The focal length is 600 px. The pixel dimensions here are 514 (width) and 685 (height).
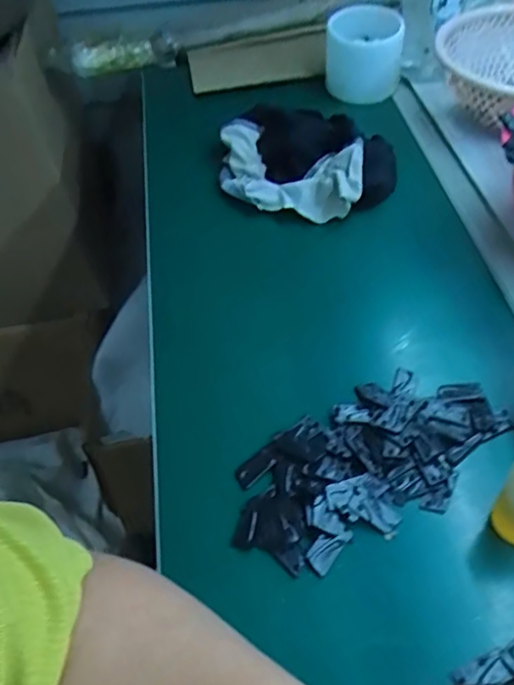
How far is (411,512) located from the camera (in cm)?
38.3

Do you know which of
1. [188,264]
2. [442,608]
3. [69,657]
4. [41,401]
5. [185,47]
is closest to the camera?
[69,657]

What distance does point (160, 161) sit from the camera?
628mm

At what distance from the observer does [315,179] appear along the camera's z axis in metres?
0.57

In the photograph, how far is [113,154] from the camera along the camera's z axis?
0.98 metres

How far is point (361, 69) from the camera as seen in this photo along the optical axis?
694mm

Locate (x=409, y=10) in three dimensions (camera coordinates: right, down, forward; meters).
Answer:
(0.167, -0.363, 0.673)

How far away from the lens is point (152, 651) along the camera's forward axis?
0.904ft

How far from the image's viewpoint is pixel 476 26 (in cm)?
64.8

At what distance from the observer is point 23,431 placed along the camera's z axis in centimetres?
115.6

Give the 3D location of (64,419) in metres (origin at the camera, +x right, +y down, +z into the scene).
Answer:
(-0.361, 0.145, 1.134)

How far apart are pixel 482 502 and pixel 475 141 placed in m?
0.40

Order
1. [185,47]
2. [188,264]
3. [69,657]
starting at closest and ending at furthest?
1. [69,657]
2. [188,264]
3. [185,47]

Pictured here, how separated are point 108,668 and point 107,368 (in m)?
0.67

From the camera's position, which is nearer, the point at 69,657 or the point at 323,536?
the point at 69,657

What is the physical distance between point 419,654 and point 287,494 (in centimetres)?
12.2

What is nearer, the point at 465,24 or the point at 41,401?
the point at 465,24

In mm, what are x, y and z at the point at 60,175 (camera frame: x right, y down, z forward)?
(-264, -223, 833)

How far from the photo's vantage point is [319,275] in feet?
1.97

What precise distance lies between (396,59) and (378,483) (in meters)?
0.51

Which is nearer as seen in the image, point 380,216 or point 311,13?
point 380,216

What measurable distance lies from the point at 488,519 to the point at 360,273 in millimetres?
289
